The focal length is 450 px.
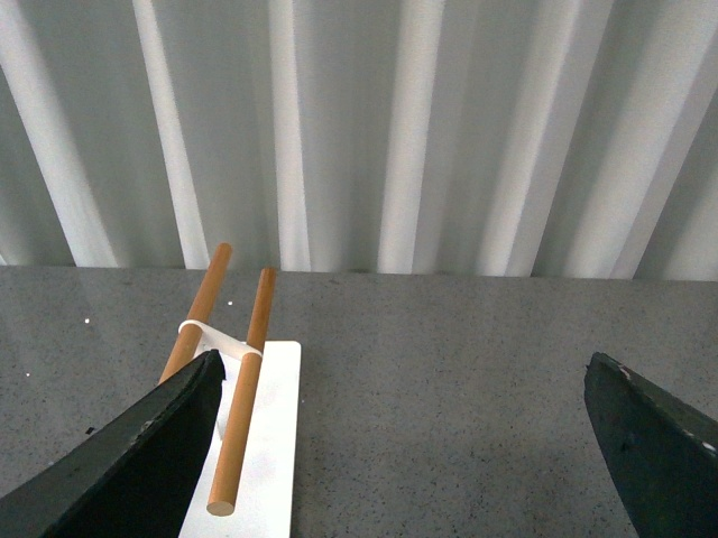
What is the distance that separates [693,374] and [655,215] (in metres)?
0.233

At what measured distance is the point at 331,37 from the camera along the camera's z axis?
0.497 m

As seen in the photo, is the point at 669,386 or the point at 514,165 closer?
the point at 669,386

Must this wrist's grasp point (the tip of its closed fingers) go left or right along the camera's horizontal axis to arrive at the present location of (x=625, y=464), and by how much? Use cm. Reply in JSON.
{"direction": "right", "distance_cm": 4.3}

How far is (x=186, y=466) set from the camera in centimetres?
8.4

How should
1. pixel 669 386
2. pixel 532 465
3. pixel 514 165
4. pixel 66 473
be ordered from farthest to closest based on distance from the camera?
pixel 514 165 → pixel 669 386 → pixel 532 465 → pixel 66 473

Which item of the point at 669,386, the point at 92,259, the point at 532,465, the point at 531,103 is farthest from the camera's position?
the point at 92,259

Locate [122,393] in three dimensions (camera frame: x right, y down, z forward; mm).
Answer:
(-236, 118, 444)

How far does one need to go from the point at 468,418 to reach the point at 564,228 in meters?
0.375

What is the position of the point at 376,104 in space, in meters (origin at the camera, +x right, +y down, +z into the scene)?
(0.023, -0.215, 0.560)

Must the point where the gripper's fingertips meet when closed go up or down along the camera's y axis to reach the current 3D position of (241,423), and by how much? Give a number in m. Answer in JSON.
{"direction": "down", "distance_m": 0.066}

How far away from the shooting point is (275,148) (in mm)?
578

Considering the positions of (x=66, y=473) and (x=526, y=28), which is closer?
(x=66, y=473)

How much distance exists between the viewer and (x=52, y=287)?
602 millimetres

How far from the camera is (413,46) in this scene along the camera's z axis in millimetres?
499

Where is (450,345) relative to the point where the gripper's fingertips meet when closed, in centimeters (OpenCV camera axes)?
(10.0, 6.1, 42.7)

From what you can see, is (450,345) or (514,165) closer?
(450,345)

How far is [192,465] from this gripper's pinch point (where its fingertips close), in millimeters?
46

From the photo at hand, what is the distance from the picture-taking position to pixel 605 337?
0.555 metres

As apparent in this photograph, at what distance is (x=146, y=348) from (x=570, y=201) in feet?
1.954

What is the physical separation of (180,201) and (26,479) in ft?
1.145

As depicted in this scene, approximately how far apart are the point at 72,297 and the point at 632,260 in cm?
79.2

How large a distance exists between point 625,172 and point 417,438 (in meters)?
0.448

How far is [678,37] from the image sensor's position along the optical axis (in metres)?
0.497

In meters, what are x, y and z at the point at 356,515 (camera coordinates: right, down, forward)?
(-0.002, 0.188, 0.350)

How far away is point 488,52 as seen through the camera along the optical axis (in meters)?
0.527

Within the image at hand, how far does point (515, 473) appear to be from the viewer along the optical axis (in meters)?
0.387
